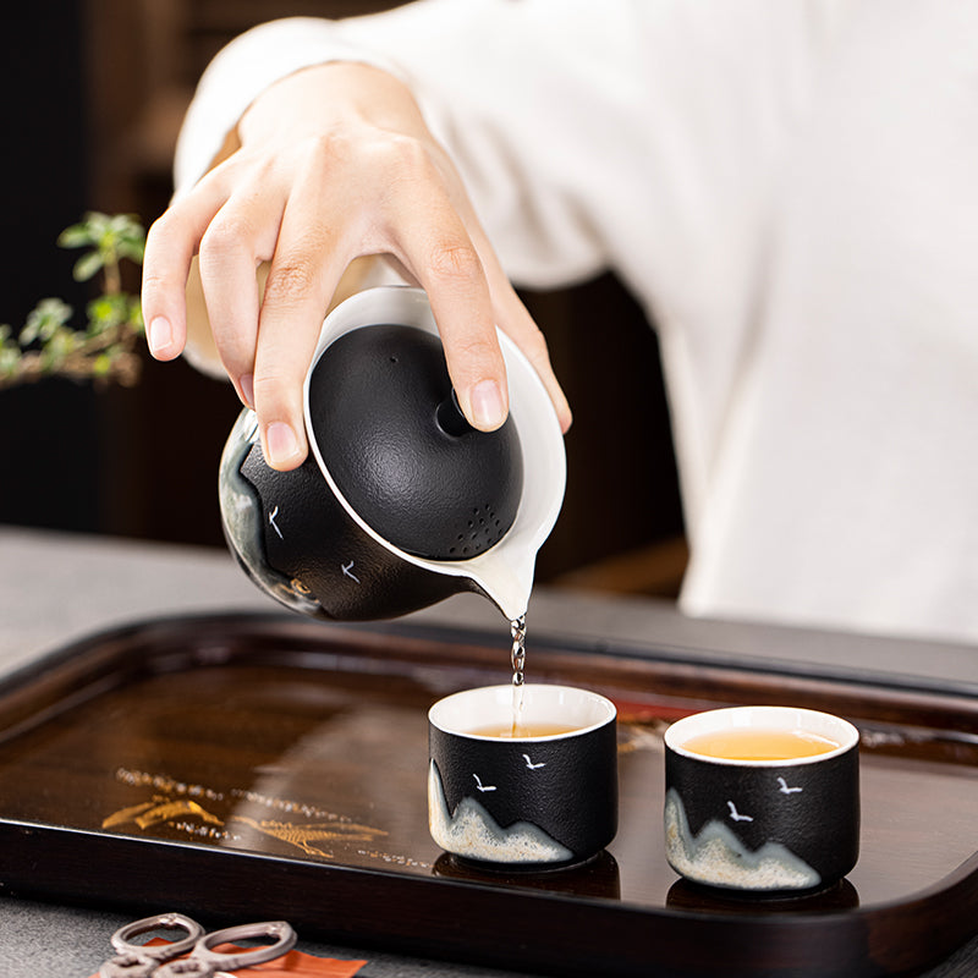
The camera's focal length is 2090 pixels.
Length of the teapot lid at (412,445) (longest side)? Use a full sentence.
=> Judging from the image, the teapot lid at (412,445) is about 7.8 centimeters long.
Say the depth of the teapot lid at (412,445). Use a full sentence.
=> From the lens, the teapot lid at (412,445) is about 62.2 centimeters away.
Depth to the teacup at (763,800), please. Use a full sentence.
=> The camera's distance to the teacup at (763,800) comes out to 58.3 centimeters.
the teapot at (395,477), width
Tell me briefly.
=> The teapot at (395,477) is roughly 9.5 centimeters across.
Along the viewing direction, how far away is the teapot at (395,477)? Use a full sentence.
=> By my estimate, the teapot at (395,477) is 62.0 centimeters from the camera.
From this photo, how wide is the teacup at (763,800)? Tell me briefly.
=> For the teacup at (763,800), the width is 5.5 centimeters.
